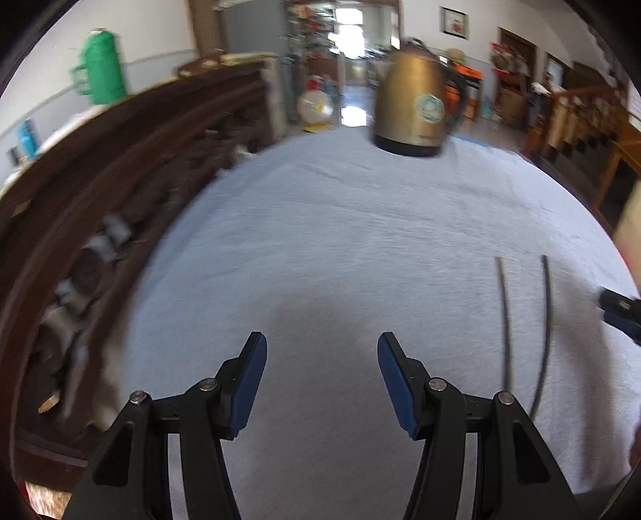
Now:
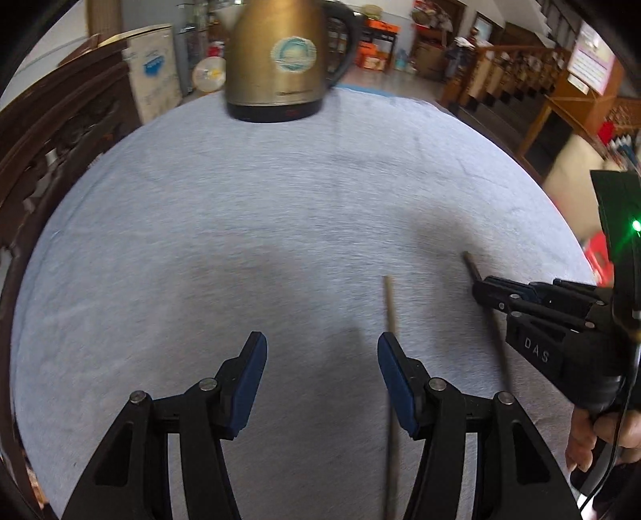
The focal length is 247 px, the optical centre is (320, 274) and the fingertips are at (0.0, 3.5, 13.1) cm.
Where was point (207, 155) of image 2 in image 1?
[371, 171]
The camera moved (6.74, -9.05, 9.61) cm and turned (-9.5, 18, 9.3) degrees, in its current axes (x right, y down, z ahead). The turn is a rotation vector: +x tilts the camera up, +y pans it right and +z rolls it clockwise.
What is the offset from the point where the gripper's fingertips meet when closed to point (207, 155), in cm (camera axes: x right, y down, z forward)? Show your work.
In image 1: (371, 171)
Lens distortion: too large to triangulate
Estimated depth ≈ 22.9 cm
Right of the camera ≈ -12.5 cm
Down from the camera ≈ -13.2 cm
Offset = (right, down, depth) − fingertips = (-12.5, -13.2, 22.9) − (0.0, 3.5, 13.1) = (-12.5, -16.7, 9.8) cm
Would closing now pinch that exact spot? no
